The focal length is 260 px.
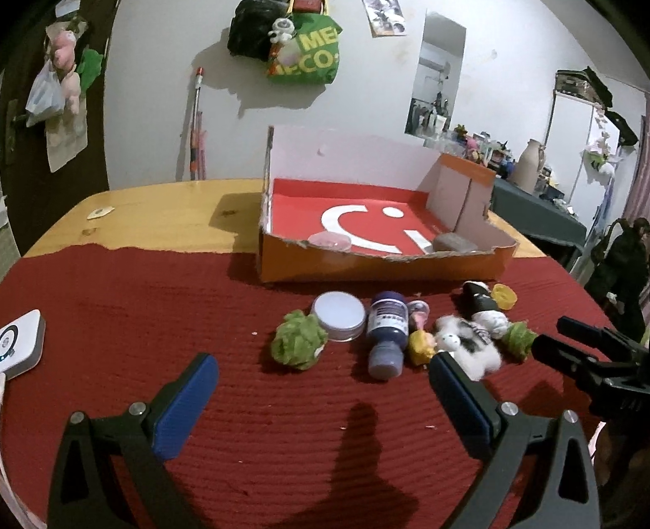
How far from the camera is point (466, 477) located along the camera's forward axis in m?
0.091

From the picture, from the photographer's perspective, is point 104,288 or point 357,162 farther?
point 357,162

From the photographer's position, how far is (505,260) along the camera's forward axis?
0.240 meters

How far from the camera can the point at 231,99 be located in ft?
3.916

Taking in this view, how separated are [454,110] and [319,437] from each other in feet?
6.073

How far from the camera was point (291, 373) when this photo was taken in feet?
0.482

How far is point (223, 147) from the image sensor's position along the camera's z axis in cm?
133.8

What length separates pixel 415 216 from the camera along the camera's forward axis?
39.1 centimetres

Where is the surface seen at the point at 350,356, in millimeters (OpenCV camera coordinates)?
(17, 61, 163)

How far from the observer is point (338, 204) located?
0.380m

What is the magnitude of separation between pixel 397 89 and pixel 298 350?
1.644 metres

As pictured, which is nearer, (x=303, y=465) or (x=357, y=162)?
(x=303, y=465)

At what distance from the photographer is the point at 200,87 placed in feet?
3.642

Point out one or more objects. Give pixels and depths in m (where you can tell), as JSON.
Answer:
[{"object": "red mat", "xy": [135, 325], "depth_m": 0.152}, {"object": "yellow cap", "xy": [504, 295], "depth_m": 0.235}, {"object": "clear round lid", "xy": [329, 242]}, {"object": "orange cardboard box", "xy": [375, 269], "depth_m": 0.207}, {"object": "grey block", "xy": [454, 244], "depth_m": 0.271}, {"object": "small yellow-haired doll", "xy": [420, 346], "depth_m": 0.154}]

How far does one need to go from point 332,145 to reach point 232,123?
1.250m

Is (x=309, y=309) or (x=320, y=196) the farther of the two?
(x=320, y=196)

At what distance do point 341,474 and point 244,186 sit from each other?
0.450 meters

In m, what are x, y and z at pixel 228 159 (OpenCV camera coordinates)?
(-0.577, -0.641, 1.383)
